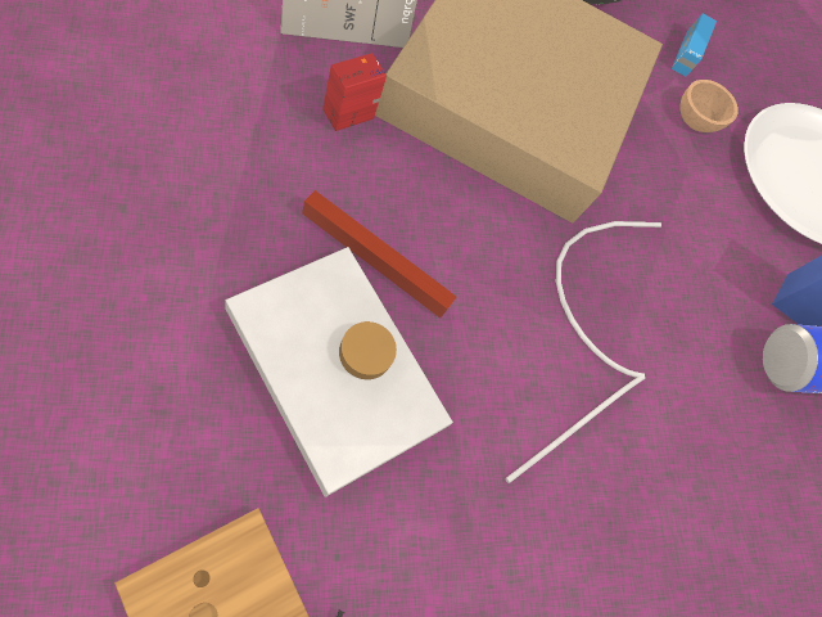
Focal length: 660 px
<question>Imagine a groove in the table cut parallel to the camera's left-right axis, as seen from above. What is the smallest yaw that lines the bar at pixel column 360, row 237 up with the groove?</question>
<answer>Roughly 35°</answer>
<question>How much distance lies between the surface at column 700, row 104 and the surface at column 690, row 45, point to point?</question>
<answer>Roughly 5.7 cm</answer>
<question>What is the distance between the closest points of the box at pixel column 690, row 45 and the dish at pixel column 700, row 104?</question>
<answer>Roughly 2.1 cm</answer>
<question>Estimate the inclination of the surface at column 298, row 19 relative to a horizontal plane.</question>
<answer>Roughly 67°</answer>
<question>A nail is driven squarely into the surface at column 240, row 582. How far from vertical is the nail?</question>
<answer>Roughly 0°</answer>
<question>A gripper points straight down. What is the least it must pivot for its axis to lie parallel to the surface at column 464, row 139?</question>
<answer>Roughly 0°</answer>
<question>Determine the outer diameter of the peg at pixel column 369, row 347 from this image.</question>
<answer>Roughly 3.8 cm</answer>
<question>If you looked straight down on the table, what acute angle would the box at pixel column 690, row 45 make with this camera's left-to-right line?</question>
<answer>Roughly 64°</answer>
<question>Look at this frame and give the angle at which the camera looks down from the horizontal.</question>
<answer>Roughly 64°</answer>
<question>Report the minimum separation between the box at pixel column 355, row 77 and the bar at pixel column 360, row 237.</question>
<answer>Roughly 7.2 cm</answer>
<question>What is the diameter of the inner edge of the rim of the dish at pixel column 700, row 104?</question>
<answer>Roughly 4.5 cm</answer>
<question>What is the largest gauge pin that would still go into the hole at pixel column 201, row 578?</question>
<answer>Roughly 1.0 cm</answer>
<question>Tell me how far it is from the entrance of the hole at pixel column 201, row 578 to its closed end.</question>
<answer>Roughly 0.8 cm</answer>
